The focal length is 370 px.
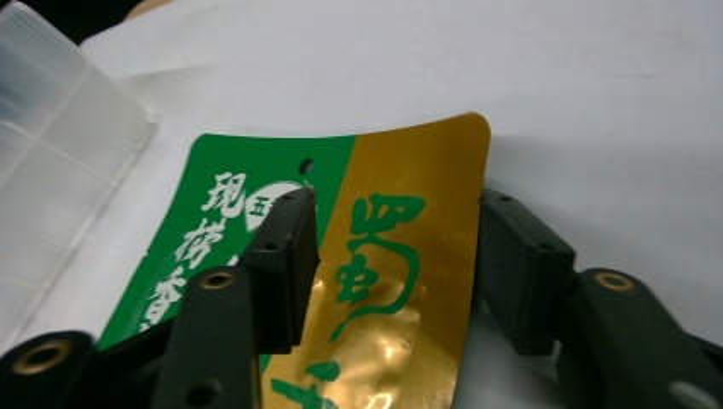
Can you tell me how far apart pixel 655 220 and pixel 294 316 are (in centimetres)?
9.4

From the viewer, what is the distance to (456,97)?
14.7 cm

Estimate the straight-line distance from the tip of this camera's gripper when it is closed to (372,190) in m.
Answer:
0.015

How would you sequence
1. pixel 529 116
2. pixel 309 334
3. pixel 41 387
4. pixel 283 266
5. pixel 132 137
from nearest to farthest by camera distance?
pixel 41 387 → pixel 283 266 → pixel 309 334 → pixel 529 116 → pixel 132 137

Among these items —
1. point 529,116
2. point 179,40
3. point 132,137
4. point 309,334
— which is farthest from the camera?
point 179,40

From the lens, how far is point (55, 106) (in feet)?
0.709

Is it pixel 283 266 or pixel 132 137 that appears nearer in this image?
pixel 283 266

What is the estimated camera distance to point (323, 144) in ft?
0.514

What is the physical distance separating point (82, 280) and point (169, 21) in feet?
0.965

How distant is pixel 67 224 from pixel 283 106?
0.158 metres

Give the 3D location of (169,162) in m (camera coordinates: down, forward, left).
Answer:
(-0.026, 0.235, 0.122)

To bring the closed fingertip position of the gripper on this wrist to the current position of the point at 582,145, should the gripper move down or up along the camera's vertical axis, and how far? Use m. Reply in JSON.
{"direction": "up", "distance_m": 0.025}

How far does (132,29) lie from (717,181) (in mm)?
550

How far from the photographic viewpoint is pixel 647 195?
99 mm

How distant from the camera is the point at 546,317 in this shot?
7.2 cm

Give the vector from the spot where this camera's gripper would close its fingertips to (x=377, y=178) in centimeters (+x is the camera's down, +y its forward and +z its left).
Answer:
(-1.5, 0.9, 0.3)

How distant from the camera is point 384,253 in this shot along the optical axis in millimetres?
110

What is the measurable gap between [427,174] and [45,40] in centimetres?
24.8

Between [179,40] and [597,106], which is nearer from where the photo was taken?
[597,106]

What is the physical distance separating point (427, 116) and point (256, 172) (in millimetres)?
80

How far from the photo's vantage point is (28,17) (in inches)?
8.42

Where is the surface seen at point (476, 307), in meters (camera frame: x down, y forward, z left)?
(0.025, 0.091, -0.028)

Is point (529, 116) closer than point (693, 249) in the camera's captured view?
No

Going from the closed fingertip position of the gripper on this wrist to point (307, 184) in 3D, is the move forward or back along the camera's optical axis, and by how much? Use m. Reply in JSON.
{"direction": "forward", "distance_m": 0.034}

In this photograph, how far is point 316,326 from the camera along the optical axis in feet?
0.324

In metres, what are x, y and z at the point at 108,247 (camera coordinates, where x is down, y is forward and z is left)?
(0.026, 0.221, 0.151)

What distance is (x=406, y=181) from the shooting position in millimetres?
109
